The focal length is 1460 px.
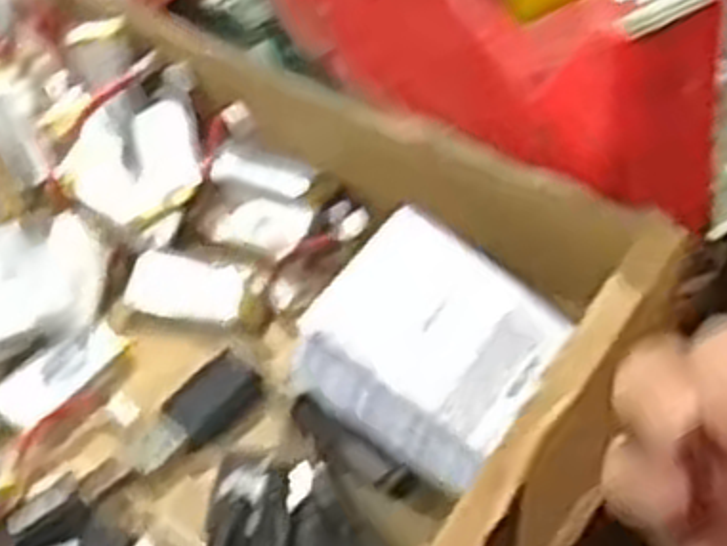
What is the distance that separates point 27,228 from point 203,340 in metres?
0.065

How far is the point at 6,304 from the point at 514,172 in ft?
0.514

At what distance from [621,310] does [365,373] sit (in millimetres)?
73

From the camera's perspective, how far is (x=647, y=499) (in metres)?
0.313

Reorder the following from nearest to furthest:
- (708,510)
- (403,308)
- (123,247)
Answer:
(708,510) < (403,308) < (123,247)

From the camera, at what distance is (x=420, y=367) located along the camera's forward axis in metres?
0.413

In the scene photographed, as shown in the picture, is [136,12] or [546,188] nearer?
[546,188]

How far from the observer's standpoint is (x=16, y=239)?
1.489 ft

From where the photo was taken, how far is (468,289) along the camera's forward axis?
432 mm

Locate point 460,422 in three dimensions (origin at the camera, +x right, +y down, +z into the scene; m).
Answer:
(0.027, 0.042, 0.409)

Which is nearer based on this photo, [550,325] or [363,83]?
[550,325]

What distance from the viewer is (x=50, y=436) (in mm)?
439

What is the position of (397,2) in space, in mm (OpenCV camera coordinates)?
(11, -87, 468)

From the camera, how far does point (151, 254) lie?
1.530ft

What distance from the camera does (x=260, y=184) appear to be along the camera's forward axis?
1.557 feet

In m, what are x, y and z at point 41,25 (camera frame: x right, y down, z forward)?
(-0.108, -0.083, 0.489)

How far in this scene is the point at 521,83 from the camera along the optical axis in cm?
44.2

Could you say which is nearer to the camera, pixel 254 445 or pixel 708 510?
pixel 708 510

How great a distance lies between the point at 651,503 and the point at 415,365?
11.3cm

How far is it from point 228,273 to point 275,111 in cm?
5.8

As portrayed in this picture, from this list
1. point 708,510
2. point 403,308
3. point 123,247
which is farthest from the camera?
point 123,247

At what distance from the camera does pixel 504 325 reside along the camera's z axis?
1.402 ft

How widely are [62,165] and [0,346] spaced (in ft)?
0.227
